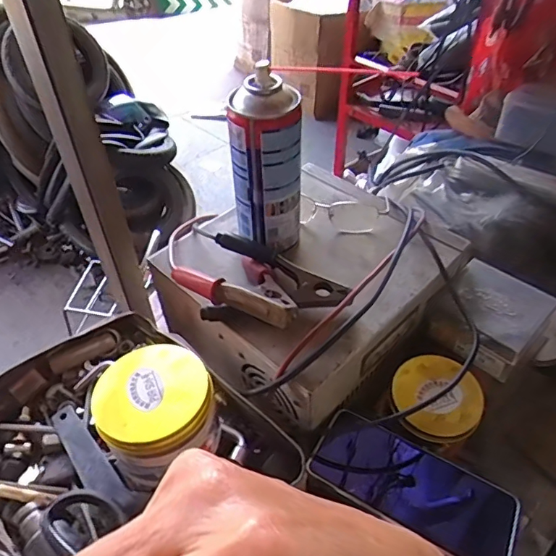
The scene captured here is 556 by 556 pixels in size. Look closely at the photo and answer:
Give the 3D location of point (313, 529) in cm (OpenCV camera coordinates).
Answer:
(0.9, 6.0, 11.7)

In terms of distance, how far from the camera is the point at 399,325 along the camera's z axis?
46.9 centimetres

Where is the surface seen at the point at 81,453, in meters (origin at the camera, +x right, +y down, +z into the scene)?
(-0.155, 0.139, 0.386)

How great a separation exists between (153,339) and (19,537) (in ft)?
0.624

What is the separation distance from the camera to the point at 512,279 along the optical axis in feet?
1.652

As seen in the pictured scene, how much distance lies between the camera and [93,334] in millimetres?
464

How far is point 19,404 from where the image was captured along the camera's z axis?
42.2cm

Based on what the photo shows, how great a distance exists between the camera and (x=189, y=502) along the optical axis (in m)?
0.113

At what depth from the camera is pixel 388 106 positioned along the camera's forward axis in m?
1.059

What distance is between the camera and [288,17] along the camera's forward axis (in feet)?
7.409

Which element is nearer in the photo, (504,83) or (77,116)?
(77,116)

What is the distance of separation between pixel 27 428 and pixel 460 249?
17.26 inches

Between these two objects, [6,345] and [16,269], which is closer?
[6,345]

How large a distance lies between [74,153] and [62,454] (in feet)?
0.788

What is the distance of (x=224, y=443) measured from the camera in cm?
39.3

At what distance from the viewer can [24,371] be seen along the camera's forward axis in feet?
1.413

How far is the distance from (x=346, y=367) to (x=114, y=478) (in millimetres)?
204

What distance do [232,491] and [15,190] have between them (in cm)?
230.9

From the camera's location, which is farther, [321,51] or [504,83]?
[321,51]

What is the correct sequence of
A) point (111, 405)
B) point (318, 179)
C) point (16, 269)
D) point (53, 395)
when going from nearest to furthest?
1. point (111, 405)
2. point (53, 395)
3. point (318, 179)
4. point (16, 269)

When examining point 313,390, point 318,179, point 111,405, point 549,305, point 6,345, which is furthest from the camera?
point 6,345

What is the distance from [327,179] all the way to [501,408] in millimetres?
328

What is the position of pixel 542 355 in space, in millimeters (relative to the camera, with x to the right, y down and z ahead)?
(304, 89, 563)
